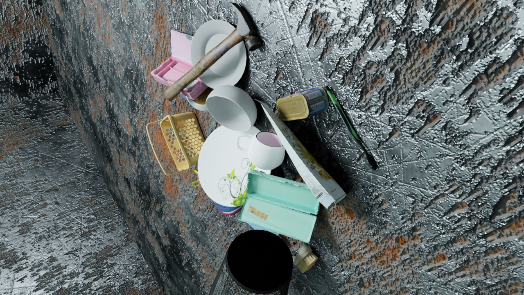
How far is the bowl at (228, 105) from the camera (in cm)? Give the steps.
Endpoints: (207, 108), (256, 108)
True span: about 12.6 cm
Apparent span = 256 - 207 = 49 px
Focal length: about 380 px
Depth = focal length * true span / apparent span = 380 * 12.6 / 49 = 97.7 cm
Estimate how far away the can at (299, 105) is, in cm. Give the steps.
Endpoints: (278, 113), (327, 96)
True span: about 10.9 cm
Apparent span = sqrt((327 - 278)^2 + (113 - 96)^2) = 52 px
Depth = focal length * true span / apparent span = 380 * 10.9 / 52 = 79.7 cm
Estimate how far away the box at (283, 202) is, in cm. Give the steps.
Endpoints: (246, 196), (316, 216)
True span: about 17.5 cm
Apparent span = sqrt((316 - 246)^2 + (216 - 196)^2) = 73 px
Depth = focal length * true span / apparent span = 380 * 17.5 / 73 = 91.1 cm
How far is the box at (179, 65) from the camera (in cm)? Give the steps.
Endpoints: (191, 35), (167, 86)
True span: about 16.5 cm
Apparent span = sqrt((191 - 167)^2 + (86 - 35)^2) = 56 px
Depth = focal length * true span / apparent span = 380 * 16.5 / 56 = 112.0 cm
